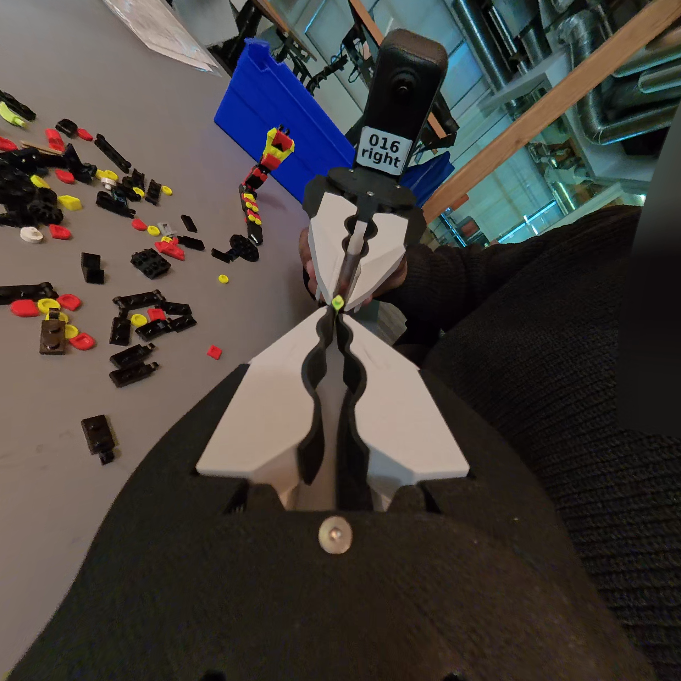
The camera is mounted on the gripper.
Operator: Tell me: the grey table at pixel (177,405) or the spot at (157,127), which is nearer the camera? Format: JSON
Robot: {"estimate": "grey table at pixel (177,405)"}
Operator: How far do you reckon the spot at (410,104) is from the grey table at pixel (177,405)? I need it in centimeters. Format: JSON
Robot: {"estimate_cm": 24.5}
Operator: Can you measure the spot at (332,65) to the spot at (328,592)? I need it in centimeters. Format: JSON
Robot: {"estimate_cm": 382.0}
Operator: Please identify which of the spot at (431,78) and the spot at (620,117) is nearest the camera. Format: JSON
Robot: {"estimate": "spot at (431,78)"}
Operator: In terms of distance from the camera, by what margin does the spot at (216,131) exceed the spot at (410,104)? I need it in centimeters. Format: JSON
Robot: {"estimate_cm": 20.3}
Operator: Estimate how far from the lens the spot at (332,65) is. I need it in centimeters. Format: JSON
Robot: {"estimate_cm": 275.3}
Operator: I'd like the distance from the camera to the spot at (328,592). I need it in centimeters. Format: JSON
Robot: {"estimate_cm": 4.4}
